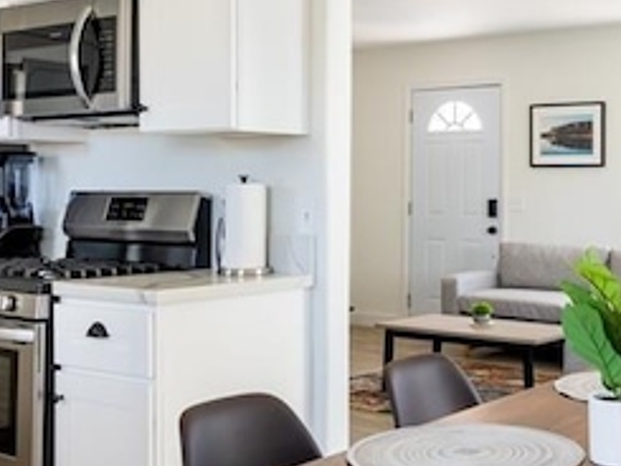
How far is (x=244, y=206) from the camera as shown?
3.39 meters

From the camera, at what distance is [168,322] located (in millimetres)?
2961

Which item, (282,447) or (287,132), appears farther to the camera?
(287,132)

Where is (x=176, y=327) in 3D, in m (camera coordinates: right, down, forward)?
(-0.38, 0.28, 2.98)

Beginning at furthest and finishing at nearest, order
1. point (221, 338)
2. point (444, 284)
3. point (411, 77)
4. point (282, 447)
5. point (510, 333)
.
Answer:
point (411, 77), point (444, 284), point (510, 333), point (221, 338), point (282, 447)

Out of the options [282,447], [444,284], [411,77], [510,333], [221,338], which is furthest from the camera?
[411,77]

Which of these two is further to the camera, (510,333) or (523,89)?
(523,89)

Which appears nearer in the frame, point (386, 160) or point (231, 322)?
point (231, 322)

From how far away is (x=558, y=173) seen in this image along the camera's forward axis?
291 inches

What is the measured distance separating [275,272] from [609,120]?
4466 millimetres

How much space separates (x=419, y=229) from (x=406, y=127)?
0.91 metres

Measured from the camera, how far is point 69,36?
3.66 metres

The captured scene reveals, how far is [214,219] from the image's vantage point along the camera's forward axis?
3704 mm

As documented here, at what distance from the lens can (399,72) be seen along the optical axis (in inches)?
336

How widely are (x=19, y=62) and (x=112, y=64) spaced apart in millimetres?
548

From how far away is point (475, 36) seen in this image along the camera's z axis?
783 cm

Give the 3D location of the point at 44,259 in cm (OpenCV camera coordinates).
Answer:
(-103, 11, 411)

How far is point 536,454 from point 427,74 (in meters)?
6.97

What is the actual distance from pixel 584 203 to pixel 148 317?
5071mm

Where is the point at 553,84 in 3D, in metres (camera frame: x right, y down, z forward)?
(1.94, -1.19, 7.43)

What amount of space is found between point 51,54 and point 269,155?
0.88 meters

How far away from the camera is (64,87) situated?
369 centimetres

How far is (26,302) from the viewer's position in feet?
10.8
